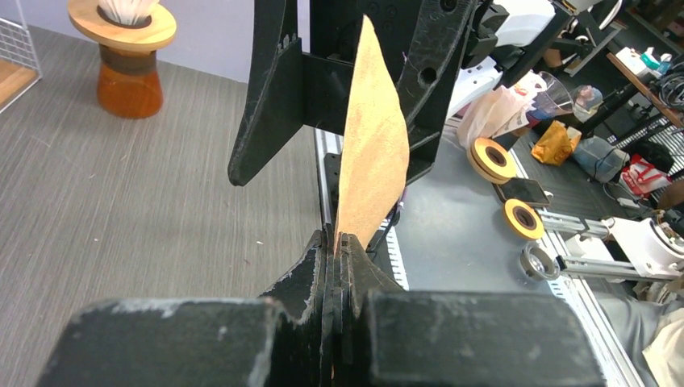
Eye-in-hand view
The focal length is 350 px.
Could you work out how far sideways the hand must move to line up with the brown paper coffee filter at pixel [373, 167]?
Should be 17 millimetres right.
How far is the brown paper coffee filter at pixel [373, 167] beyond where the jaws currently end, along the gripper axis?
Looks like 21 millimetres.
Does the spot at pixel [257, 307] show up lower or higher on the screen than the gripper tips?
The spot at pixel [257, 307] is lower in the picture.
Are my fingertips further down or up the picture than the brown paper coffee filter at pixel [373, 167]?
In the picture, the fingertips appear further down.
